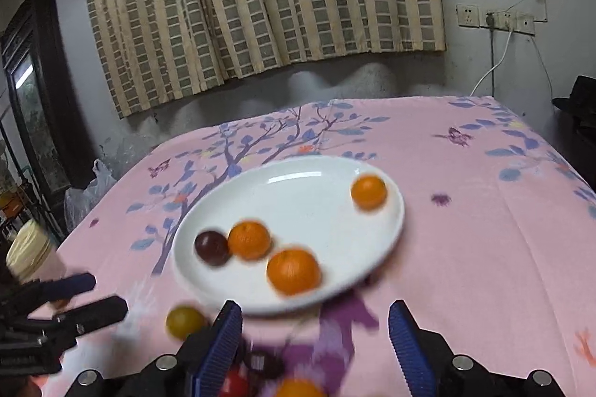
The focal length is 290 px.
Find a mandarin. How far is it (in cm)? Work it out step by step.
Location: (368, 190)
Edge pixels: (351, 192), (387, 192)
Span in the image = 387 - 351 = 36 px
Physical span ≈ 4.0 cm
Depth = focal length * physical span / span in the image = 290 * 4.0 / 36 = 32.2 cm
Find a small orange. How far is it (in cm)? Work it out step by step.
Location: (250, 241)
Edge pixels: (230, 230), (268, 249)
Span in the image = sqrt((268 - 230)^2 + (249 - 230)^2) = 42 px
Physical span ≈ 4.4 cm
Depth = focal length * physical span / span in the image = 290 * 4.4 / 42 = 30.4 cm
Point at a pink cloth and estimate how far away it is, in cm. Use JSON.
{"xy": [509, 259], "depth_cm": 22.9}
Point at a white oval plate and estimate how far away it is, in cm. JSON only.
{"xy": [302, 201], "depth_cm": 36.8}
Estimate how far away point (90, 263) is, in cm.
36.4
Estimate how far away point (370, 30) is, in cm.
75.1
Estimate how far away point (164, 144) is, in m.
0.707
